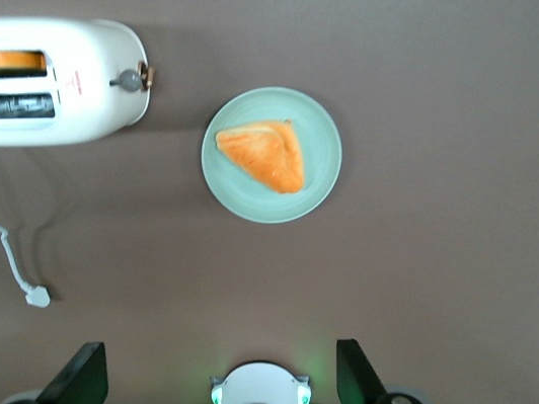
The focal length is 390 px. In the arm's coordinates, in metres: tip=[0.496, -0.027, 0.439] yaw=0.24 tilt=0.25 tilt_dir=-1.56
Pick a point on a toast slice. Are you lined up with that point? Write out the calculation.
Toast slice: pixel (263, 147)
Where the gripper would land: (259, 135)
Offset right in the image ~ 0.006 m
Offset up in the image ~ -0.015 m
Image right, in the arm's axes = (cos(yaw), sin(yaw)) = (cos(0.24), sin(0.24)) = (0.971, 0.238)
Image up, in the arm's axes = (-sin(yaw), cos(yaw)) = (-0.238, 0.971)
Move = offset right * image right + offset up * image up = 0.006 * (0.971, 0.238) + (-0.015) * (-0.238, 0.971) = (0.009, -0.013) m
New position = tip + move = (0.496, -0.027) + (0.009, -0.013) = (0.505, -0.040) m
Length of the move = sqrt(0.009**2 + (-0.013)**2) = 0.016 m
Lined up (within 0.02 m)? 0.016 < 0.02, so yes
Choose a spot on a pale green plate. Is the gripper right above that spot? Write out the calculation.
Pale green plate: pixel (239, 192)
Where the gripper would land: (259, 135)
Offset right in the image ~ -0.032 m
Offset up in the image ~ -0.093 m
Image right, in the arm's axes = (cos(yaw), sin(yaw)) = (cos(0.24), sin(0.24)) = (0.971, 0.238)
Image up, in the arm's axes = (-sin(yaw), cos(yaw)) = (-0.238, 0.971)
Move = offset right * image right + offset up * image up = -0.032 * (0.971, 0.238) + (-0.093) * (-0.238, 0.971) = (-0.009, -0.098) m
New position = tip + move = (0.496, -0.027) + (-0.009, -0.098) = (0.487, -0.125) m
Length of the move = sqrt((-0.009)**2 + (-0.098)**2) = 0.098 m
Lined up (within 0.02 m)? 0.098 >= 0.02, so no
